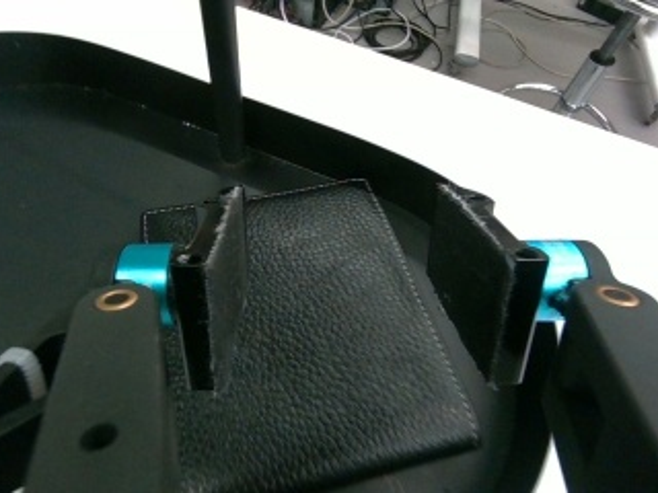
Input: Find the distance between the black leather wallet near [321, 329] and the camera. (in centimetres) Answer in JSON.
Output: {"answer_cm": 15.2}
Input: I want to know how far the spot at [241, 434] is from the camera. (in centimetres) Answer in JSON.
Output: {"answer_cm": 13.1}
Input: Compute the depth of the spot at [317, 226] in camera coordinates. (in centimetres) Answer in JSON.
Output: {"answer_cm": 17.6}
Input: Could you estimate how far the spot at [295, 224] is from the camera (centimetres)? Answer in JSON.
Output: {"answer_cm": 17.6}
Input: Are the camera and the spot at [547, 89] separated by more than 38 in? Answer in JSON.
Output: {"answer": true}
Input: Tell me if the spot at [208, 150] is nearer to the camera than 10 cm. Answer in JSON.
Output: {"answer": false}
